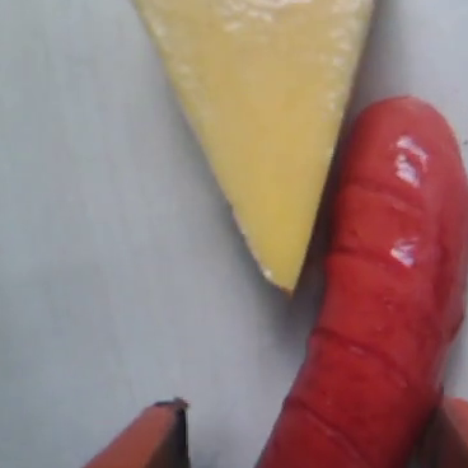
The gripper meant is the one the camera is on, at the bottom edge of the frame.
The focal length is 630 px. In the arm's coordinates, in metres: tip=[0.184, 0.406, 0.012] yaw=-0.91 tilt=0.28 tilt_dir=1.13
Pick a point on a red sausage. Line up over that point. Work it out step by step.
Red sausage: at (375, 342)
Spot straight below the gripper: (311, 446)
Error right in the picture ≈ 0.011 m
Error up in the picture ≈ 0.023 m
Picture right, in the arm's axes = (cos(yaw), sin(yaw)) = (cos(-0.91), sin(-0.91)) = (0.614, -0.790)
Picture up, in the arm's axes = (-sin(yaw), cos(yaw)) = (0.790, 0.614)
Move = error right × picture right + error up × picture up = 0.011 × (0.614, -0.790) + 0.023 × (0.790, 0.614) = (0.025, 0.005) m
Target = tip + move = (0.184, 0.406) + (0.025, 0.005) = (0.209, 0.411) m
Distance to move = √(0.025² + 0.005²) = 0.025 m
Lined up to begin with (within 0.02 m)? 0.025 ≥ 0.02, so no
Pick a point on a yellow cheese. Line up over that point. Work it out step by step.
Yellow cheese: at (265, 103)
Spot straight below the gripper: (311, 446)
Error right in the picture ≈ -0.008 m
Error up in the picture ≈ 0.062 m
Picture right, in the arm's axes = (cos(yaw), sin(yaw)) = (cos(-0.91), sin(-0.91)) = (0.614, -0.790)
Picture up, in the arm's axes = (-sin(yaw), cos(yaw)) = (0.790, 0.614)
Move = error right × picture right + error up × picture up = -0.008 × (0.614, -0.790) + 0.062 × (0.790, 0.614) = (0.044, 0.044) m
Target = tip + move = (0.184, 0.406) + (0.044, 0.044) = (0.228, 0.450) m
Distance to move = √(0.044² + 0.044²) = 0.062 m
Lined up to begin with (within 0.02 m)? 0.062 ≥ 0.02, so no
